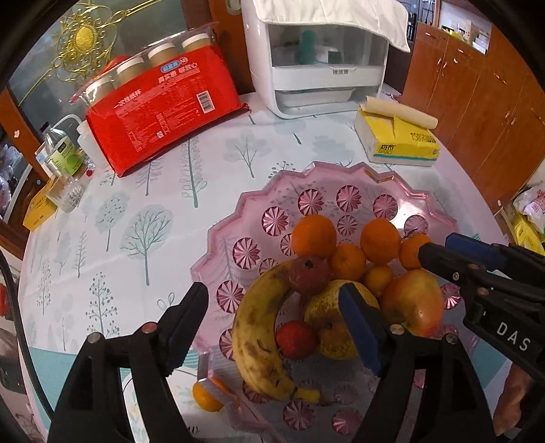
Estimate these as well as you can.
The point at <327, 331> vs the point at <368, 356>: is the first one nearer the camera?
No
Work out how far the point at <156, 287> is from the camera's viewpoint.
224 mm
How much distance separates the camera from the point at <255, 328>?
141 mm
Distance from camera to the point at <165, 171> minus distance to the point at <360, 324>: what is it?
247 mm
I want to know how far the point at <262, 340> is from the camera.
136 mm
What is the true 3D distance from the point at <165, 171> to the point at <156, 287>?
204 mm
